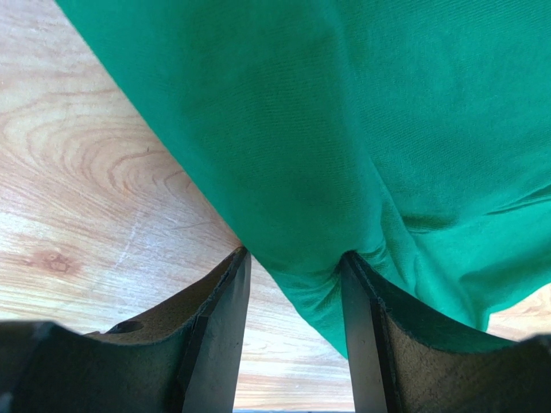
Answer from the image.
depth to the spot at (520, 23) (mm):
109
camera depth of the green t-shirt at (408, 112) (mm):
122
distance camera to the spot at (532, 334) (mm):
278
